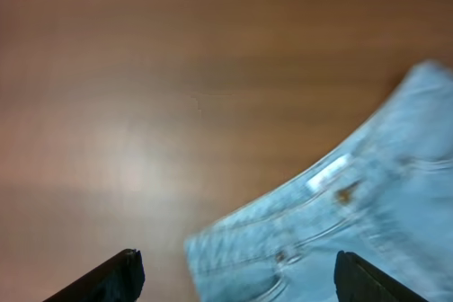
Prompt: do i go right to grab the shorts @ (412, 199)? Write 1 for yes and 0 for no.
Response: 1

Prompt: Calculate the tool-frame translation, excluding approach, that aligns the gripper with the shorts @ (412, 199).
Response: right by 176 millimetres, down by 90 millimetres

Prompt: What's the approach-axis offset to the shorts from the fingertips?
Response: ~180 millimetres

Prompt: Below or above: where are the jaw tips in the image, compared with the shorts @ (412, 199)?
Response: below

